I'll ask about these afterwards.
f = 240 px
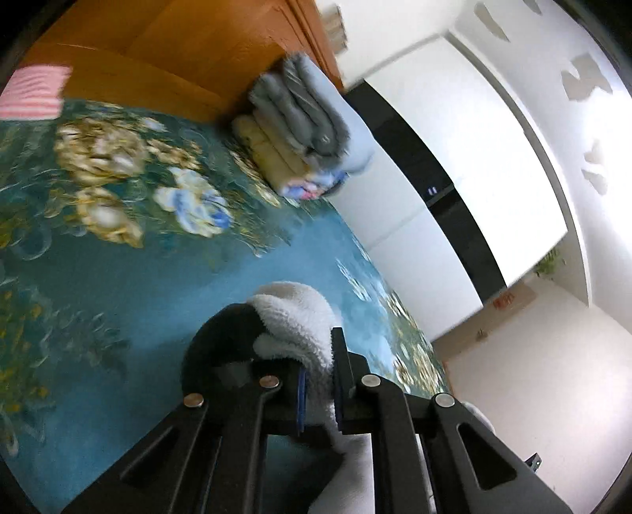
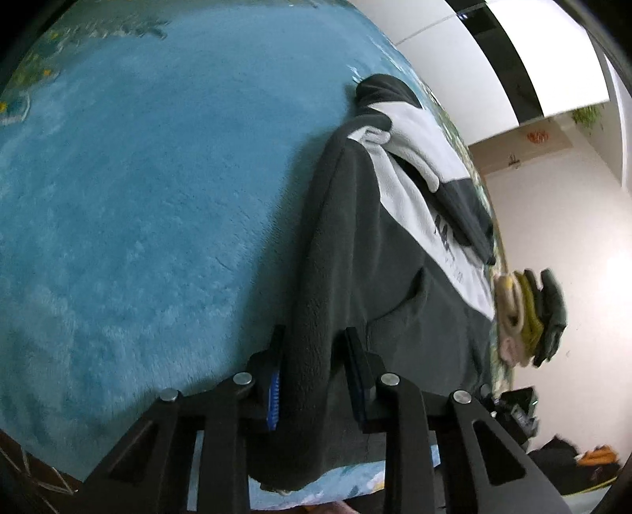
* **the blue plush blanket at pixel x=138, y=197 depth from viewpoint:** 3 inches
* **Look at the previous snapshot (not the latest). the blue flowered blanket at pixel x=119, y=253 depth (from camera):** 9 inches
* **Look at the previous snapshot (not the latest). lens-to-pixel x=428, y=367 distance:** 40 inches
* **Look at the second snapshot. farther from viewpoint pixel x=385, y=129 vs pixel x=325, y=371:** Pixel x=385, y=129
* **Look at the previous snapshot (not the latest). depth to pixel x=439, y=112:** 54 inches
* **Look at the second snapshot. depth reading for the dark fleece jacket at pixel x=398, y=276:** 7 inches
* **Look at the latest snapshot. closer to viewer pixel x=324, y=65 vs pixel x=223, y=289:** Pixel x=223, y=289
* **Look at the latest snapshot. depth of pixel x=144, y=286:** 3 inches
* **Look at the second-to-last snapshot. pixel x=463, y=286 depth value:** 70 inches
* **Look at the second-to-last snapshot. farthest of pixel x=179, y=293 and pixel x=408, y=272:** Pixel x=408, y=272
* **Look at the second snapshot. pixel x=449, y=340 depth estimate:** 9 inches
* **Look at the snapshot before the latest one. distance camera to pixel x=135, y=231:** 10 inches
